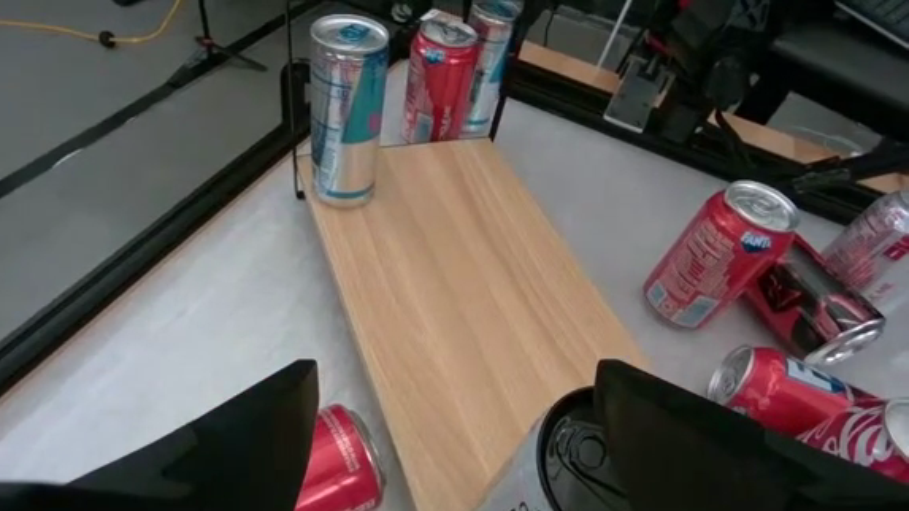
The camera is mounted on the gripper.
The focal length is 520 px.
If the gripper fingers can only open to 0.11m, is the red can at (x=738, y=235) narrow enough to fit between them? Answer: yes
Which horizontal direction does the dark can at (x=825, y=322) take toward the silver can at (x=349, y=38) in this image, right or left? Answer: left
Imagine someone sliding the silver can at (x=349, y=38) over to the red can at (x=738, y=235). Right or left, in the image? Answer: right
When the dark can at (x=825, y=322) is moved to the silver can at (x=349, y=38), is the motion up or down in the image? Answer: up
